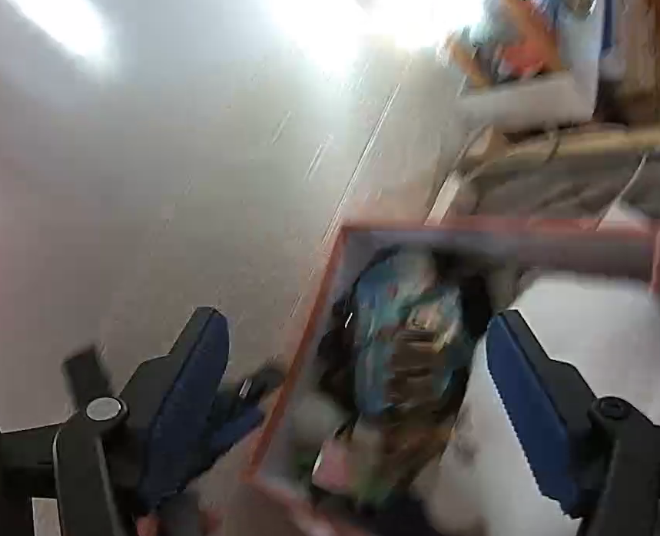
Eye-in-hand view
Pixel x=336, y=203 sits 55.3 cm from the camera.
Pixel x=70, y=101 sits 35.4 cm from the camera.
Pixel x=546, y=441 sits 8.9 cm from the camera.
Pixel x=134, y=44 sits 38.6 cm from the camera.
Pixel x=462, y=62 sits 63.4 cm from the camera.
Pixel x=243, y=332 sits 48.2 cm from the camera.
